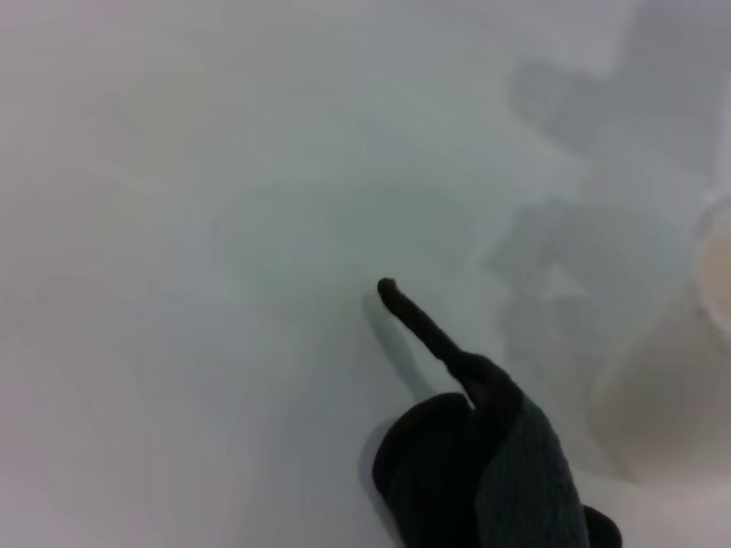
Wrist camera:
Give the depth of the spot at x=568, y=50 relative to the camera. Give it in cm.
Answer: 36.1
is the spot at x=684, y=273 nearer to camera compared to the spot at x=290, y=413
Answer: No.
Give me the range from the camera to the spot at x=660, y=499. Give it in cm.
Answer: 22.5
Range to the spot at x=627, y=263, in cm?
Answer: 28.3
